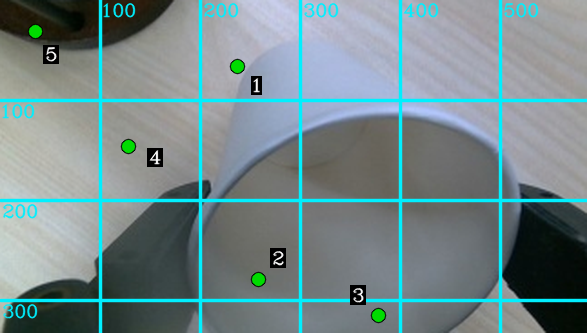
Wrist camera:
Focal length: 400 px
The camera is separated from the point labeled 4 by 0.176 m.
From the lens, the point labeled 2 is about 0.092 m away.
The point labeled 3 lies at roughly 0.093 m from the camera.
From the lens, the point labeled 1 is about 0.174 m away.
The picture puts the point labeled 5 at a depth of 0.165 m.
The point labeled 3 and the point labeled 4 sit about 0.132 m from each other.
